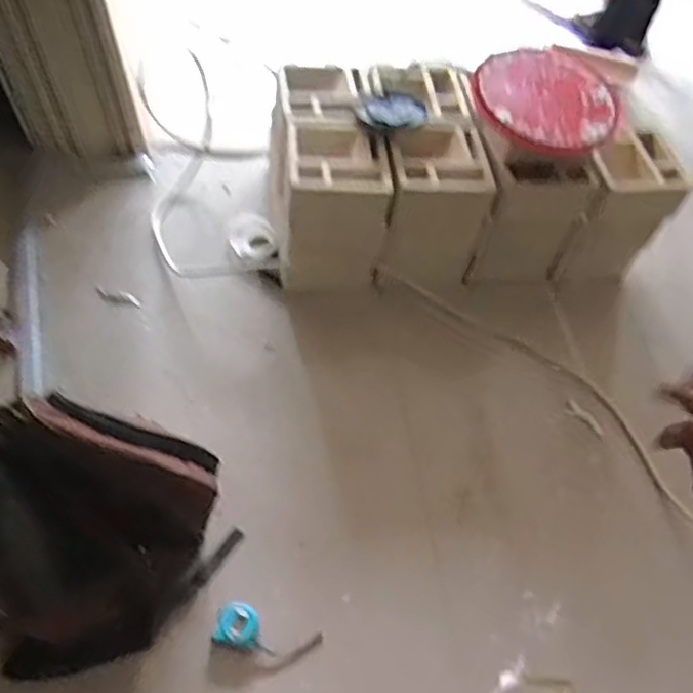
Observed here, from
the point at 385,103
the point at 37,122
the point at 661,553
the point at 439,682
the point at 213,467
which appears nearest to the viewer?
the point at 213,467

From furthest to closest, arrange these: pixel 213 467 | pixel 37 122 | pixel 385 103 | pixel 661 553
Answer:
pixel 37 122
pixel 385 103
pixel 661 553
pixel 213 467

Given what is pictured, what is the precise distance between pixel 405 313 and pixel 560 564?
63.5 cm

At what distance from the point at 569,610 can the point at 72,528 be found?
33.70 inches

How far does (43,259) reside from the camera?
154.2 cm

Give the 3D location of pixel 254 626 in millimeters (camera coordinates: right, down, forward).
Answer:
(-149, 456, 1146)

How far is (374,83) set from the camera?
5.384ft

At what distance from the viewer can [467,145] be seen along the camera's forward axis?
60.17 inches

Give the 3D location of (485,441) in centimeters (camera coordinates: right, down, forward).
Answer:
(31.5, 21.5, 160.8)

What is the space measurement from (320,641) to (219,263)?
0.85 meters

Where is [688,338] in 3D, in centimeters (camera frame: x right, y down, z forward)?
(91.3, -2.0, 190.9)

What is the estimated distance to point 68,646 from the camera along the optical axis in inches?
41.75

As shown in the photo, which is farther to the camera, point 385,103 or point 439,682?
point 385,103

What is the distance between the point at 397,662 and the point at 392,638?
0.131 feet

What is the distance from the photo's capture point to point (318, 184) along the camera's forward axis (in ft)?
4.61

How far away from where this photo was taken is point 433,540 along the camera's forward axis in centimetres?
131.0

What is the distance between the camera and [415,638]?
1.22m

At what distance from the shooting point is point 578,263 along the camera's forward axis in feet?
5.71

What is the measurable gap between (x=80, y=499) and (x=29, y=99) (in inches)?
45.12

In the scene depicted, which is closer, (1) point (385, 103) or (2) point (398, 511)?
(2) point (398, 511)

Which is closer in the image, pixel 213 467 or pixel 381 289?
pixel 213 467

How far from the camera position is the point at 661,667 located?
1.24 m

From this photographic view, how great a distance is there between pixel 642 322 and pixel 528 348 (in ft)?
1.56
